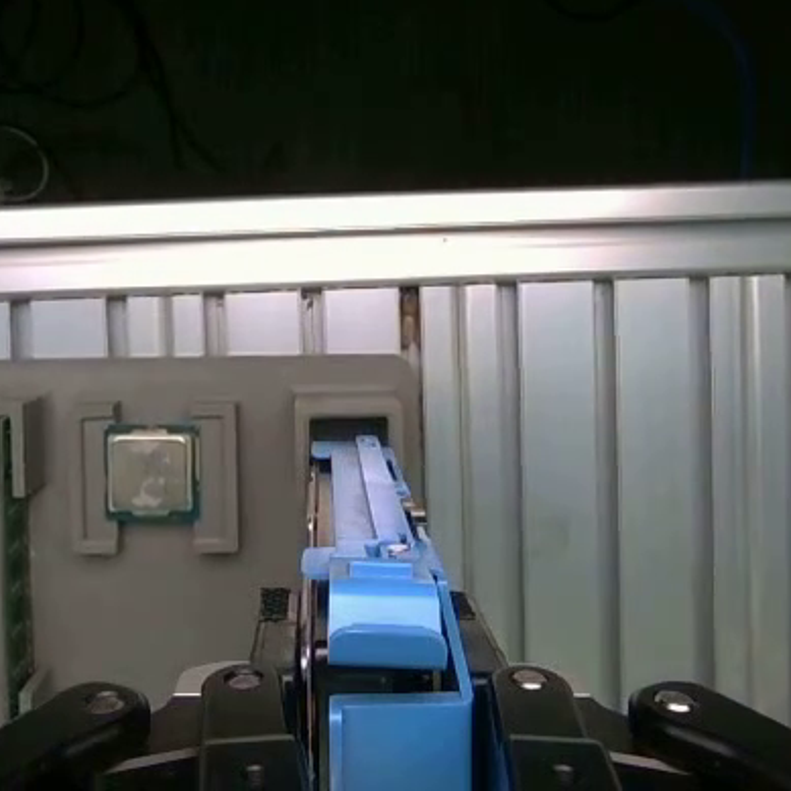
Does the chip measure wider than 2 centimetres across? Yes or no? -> Yes
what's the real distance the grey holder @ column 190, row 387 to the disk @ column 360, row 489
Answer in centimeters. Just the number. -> 13.1
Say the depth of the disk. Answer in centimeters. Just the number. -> 20.3
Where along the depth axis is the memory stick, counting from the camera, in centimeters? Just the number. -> 30.5
